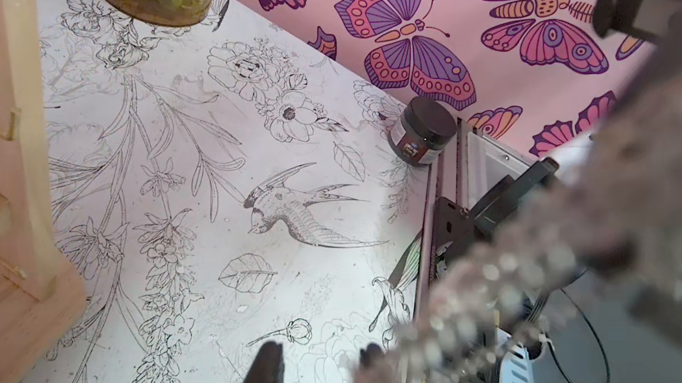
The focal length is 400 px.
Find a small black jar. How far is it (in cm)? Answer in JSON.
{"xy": [423, 131], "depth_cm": 49.1}
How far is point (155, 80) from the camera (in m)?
0.434
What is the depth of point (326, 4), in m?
0.615
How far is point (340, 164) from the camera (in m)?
0.465
